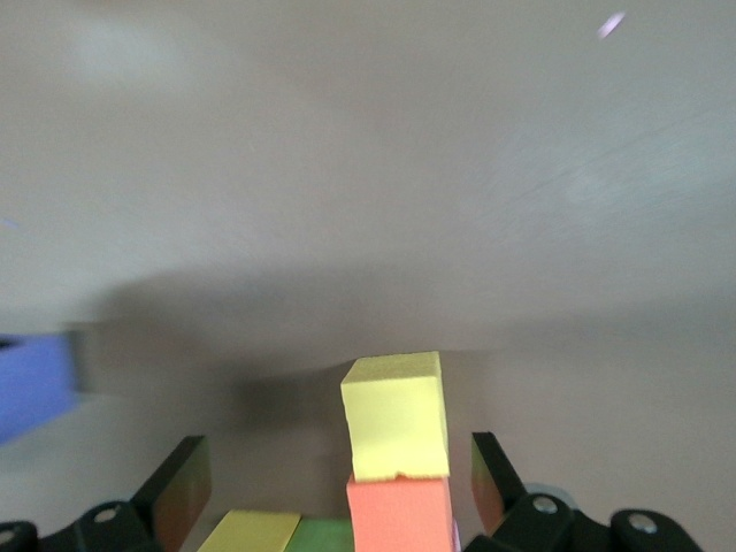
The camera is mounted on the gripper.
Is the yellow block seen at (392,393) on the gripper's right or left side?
right
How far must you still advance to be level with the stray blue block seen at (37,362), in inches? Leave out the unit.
6.2
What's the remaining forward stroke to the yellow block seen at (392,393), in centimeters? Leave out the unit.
9.0
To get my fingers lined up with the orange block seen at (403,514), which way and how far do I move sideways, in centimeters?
right: 3.1
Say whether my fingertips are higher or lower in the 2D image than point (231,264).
Lower
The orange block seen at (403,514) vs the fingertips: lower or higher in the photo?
Lower
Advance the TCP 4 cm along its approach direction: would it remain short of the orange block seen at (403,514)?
Yes
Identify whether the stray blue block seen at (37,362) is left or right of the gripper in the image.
left
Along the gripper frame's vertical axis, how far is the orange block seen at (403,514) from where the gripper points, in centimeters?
down: 9.1
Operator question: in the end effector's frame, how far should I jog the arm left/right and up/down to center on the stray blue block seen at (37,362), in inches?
left: 9.1, then down: 0.8
